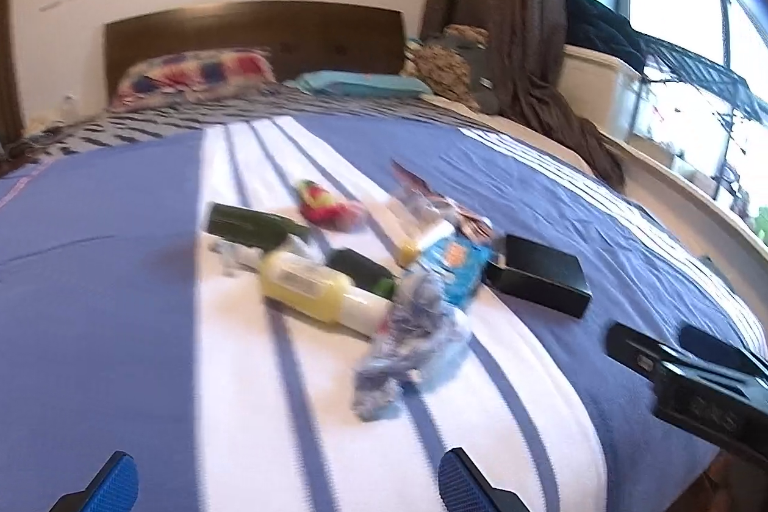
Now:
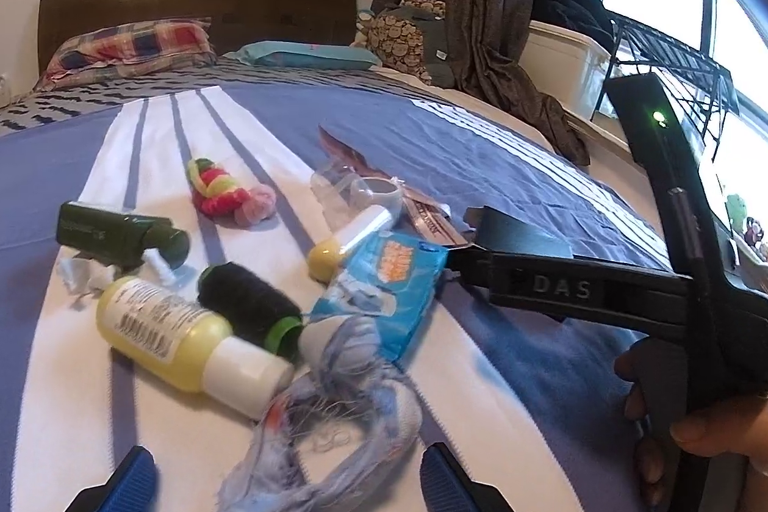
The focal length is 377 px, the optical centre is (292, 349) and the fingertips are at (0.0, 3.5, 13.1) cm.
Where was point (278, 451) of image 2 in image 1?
[388, 344]
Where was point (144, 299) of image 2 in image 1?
[296, 263]
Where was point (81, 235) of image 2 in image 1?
[231, 226]
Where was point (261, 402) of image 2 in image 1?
[375, 324]
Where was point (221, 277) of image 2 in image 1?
[342, 255]
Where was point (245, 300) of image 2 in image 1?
[360, 267]
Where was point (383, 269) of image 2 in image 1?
[446, 258]
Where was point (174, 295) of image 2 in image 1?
[314, 262]
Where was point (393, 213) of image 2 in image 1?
[450, 223]
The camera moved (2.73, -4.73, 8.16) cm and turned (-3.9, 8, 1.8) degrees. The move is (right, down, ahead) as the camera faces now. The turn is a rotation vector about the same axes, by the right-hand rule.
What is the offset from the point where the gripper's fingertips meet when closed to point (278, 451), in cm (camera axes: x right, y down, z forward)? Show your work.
Match in image 1: (388, 344)
Lens distortion: small
Without the rotation = (388, 344) rotated by (3.9, -8, -1.8) degrees = (333, 317)
Shift in y = 317 − 451 = -134 px
Pixels from centre = 317 − 349 = -32 px
Depth = (focal length × move down − pixels from centre × move ahead) ÷ shift = (377 × (-4.73) − (-32) × 8.16) ÷ (-134) = (-1783.21 − (-261.12)) ÷ (-134) = -1522.09 ÷ (-134) = 11.4 cm
Right of the camera = (x − centre x) × depth ÷ focal length = (278 − 292) × 11.4 ÷ 377 = -0.4 cm
Down from the camera = (y − centre y) × depth ÷ focal length = (451 − 349) × 11.4 ÷ 377 = 3.1 cm
From the fingertips = (right, down, depth) − fingertips = (-0.4, 3.1, 11.4) − (0.0, 3.5, 13.1) = (-0.4, -0.4, -1.7) cm
Between the fingers? yes
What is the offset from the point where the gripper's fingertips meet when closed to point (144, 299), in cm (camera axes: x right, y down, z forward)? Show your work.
Match in image 1: (296, 263)
Lens distortion: too large to triangulate
Depth by eye ≈ 13.5 cm
Right of the camera ≈ -5.6 cm
Down from the camera ≈ -1.9 cm
From the fingertips = (right, down, depth) − fingertips = (-5.6, -1.9, 13.5) − (0.0, 3.5, 13.1) = (-5.6, -5.4, 0.4) cm
Between the fingers? no
